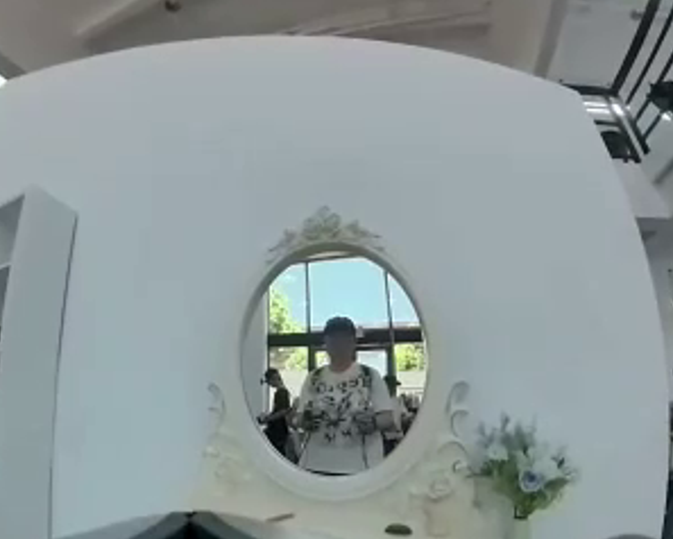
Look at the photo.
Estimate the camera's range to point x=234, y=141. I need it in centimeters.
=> Looks like 110.7 centimeters.
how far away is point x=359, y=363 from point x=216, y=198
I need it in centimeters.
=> I'd say 64.2 centimeters.
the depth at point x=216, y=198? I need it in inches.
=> Looks like 40.4 inches.
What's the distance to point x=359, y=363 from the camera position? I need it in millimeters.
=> The depth is 835 millimeters.
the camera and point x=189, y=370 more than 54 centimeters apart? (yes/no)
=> Yes
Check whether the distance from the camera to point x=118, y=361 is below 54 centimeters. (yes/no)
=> No
